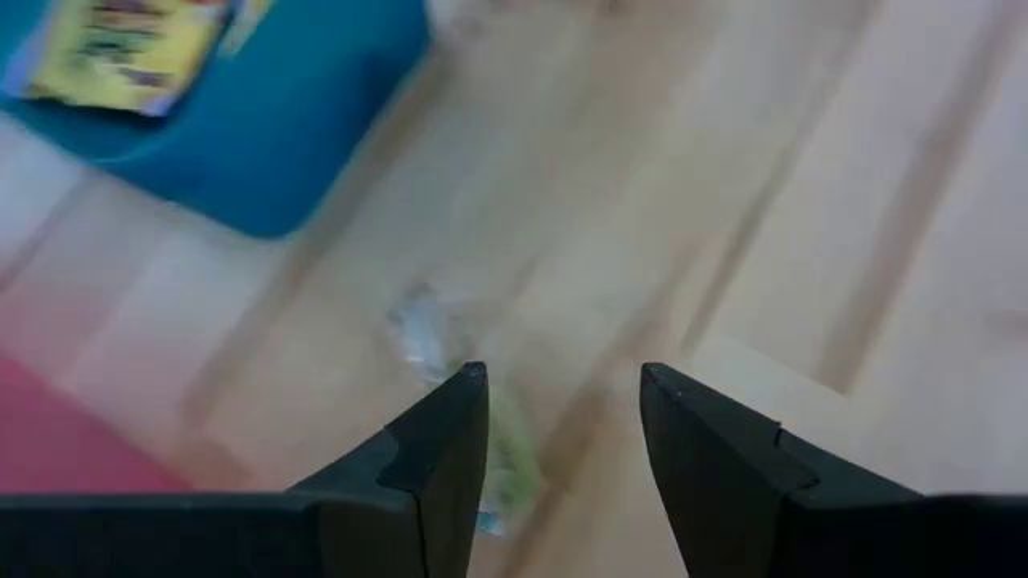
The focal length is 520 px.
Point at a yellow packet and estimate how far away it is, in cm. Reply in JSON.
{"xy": [126, 48], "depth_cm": 20.1}
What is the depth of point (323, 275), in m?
0.176
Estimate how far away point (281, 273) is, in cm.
17.8
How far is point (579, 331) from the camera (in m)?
0.161
